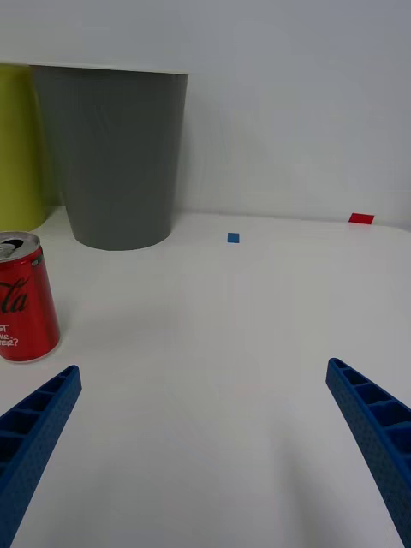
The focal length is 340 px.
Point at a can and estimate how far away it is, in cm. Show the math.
Pixel: (27, 314)
Opposite edges: (29, 234), (29, 360)
Apparent size = 360 - 234 = 126 px
True size ≈ 10.9 cm
Distance = focal length * true size / apparent size = 340 * 10.9 / 126 = 29.4 cm
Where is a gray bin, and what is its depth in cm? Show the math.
Pixel: (115, 155)
Opposite edges: (98, 248), (109, 70)
Apparent size = sqrt((109 - 98)^2 + (248 - 70)^2) = 178 px
True size ≈ 23.1 cm
Distance = focal length * true size / apparent size = 340 * 23.1 / 178 = 44.1 cm
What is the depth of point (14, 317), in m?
0.26
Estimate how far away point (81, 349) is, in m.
0.31
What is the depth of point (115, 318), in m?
0.35
